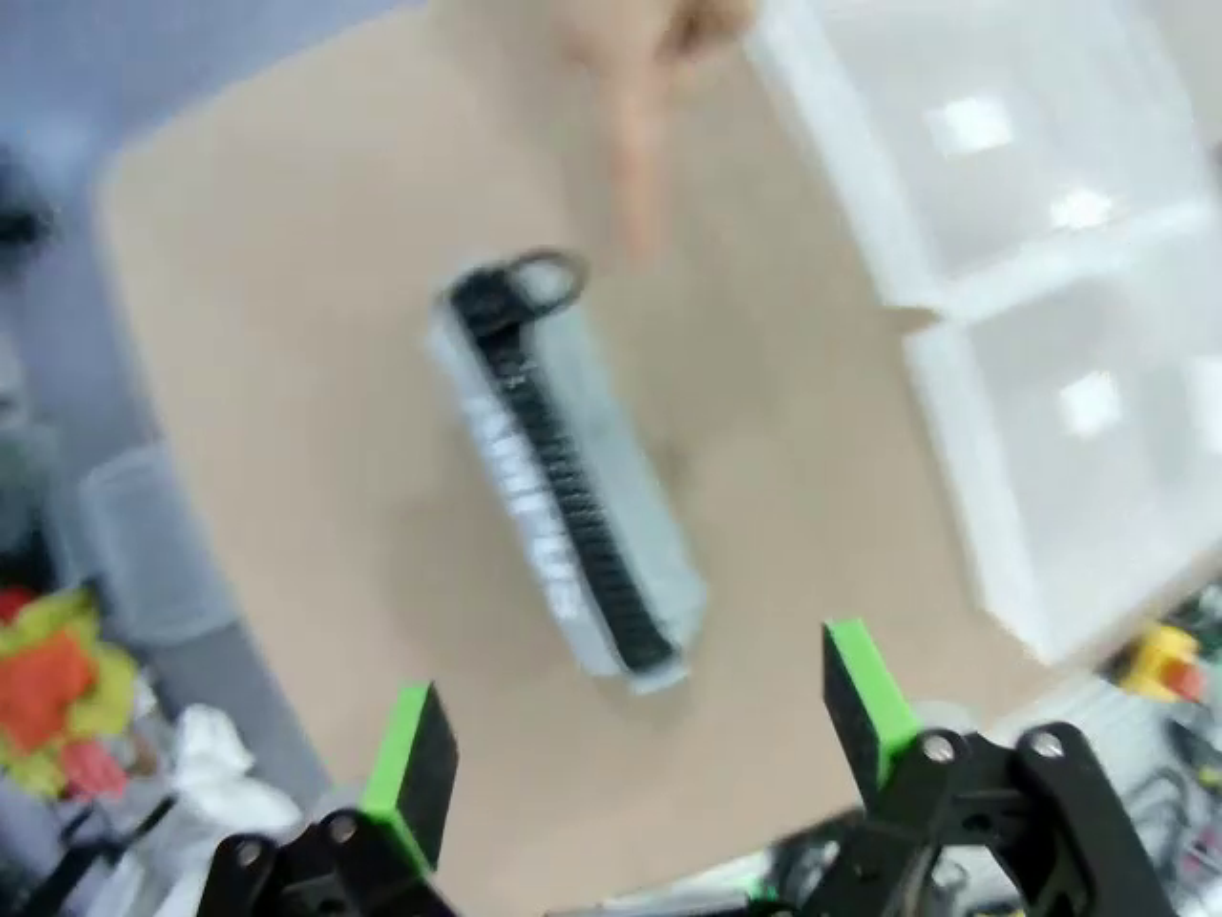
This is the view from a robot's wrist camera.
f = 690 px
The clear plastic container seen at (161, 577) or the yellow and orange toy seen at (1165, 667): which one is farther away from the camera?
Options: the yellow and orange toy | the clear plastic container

the clear plastic container

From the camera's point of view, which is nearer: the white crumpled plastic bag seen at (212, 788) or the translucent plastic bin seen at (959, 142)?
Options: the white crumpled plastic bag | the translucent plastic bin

the translucent plastic bin

